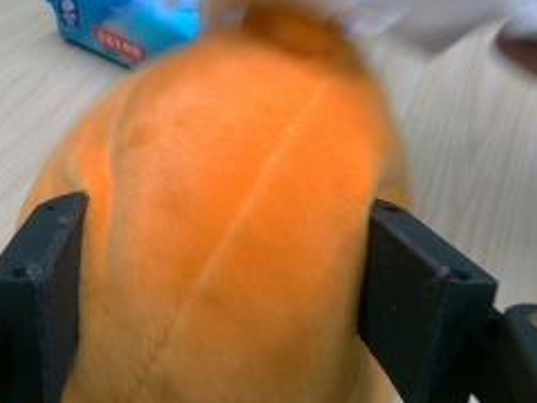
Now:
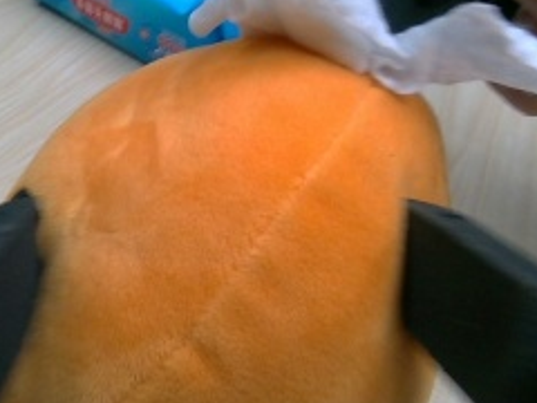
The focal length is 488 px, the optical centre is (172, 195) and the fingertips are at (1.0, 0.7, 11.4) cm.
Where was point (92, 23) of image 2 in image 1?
[115, 53]
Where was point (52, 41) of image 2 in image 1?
[80, 75]
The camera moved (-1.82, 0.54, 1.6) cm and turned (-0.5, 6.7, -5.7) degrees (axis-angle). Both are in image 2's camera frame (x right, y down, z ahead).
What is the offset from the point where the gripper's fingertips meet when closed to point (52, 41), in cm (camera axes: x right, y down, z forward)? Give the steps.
In image 1: (80, 75)
Lens distortion: small
With the camera's turn undone = (80, 75) rotated by (0.5, -6.7, 5.7) degrees = (32, 55)
Shift in x = 32 - 52 = -20 px
Pixels from centre = 32 - 172 = -140 px
Depth = (focal length · move right - pixels from centre · move ahead) / shift = (488 · (-1.82) - (-140) · 1.6) / (-20) = (-888.16 - (-224)) / (-20) = -664.16 / (-20) = 33.2 cm
Right of the camera = (x - centre x) · depth / focal length = (52 - 172) · 33.2 / 488 = -8.2 cm
Down from the camera = (y - centre y) · depth / focal length = (41 - 195) · 33.2 / 488 = -10.5 cm
Offset = (right, down, depth) - fingertips = (-8.2, -10.5, 33.2) - (1.0, 0.7, 11.4) = (-9.2, -11.2, 21.8) cm
Between the fingers? no
